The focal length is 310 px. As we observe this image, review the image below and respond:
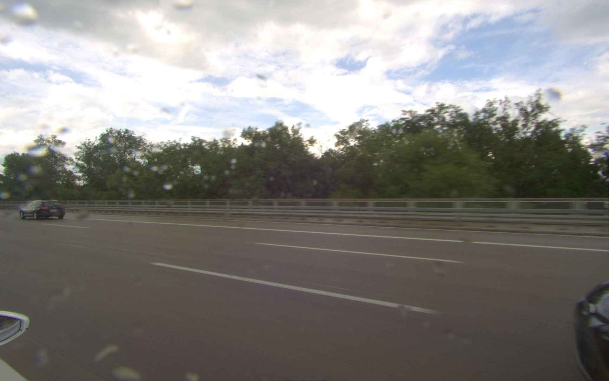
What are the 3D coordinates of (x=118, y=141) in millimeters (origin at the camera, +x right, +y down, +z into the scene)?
(-45265, -12783, 75578)

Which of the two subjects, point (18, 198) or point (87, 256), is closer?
point (87, 256)

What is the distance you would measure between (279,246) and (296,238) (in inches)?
84.6

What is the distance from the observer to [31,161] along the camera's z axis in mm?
62080

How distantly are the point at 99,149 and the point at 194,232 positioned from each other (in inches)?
3099

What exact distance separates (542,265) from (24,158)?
271 ft

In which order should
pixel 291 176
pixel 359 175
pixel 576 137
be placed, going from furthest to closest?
pixel 576 137 > pixel 291 176 > pixel 359 175

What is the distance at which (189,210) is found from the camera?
85.4 ft

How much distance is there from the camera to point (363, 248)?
9.63 meters

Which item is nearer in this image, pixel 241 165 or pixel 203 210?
pixel 203 210

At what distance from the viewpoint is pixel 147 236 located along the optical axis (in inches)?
501

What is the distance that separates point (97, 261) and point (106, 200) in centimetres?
3953

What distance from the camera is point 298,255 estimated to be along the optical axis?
831 centimetres

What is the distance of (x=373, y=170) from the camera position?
33471mm

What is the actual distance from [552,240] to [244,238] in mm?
11209

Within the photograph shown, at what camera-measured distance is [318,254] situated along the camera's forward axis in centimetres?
839

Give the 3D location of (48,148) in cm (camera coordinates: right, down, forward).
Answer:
(-5952, -1062, 7212)

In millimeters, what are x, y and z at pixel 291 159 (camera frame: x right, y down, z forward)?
(-1394, -3819, 33719)

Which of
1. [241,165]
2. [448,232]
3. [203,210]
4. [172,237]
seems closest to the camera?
[172,237]

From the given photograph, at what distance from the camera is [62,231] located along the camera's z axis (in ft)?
48.4

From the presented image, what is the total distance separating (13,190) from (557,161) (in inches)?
3678

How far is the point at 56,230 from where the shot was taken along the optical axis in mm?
14815
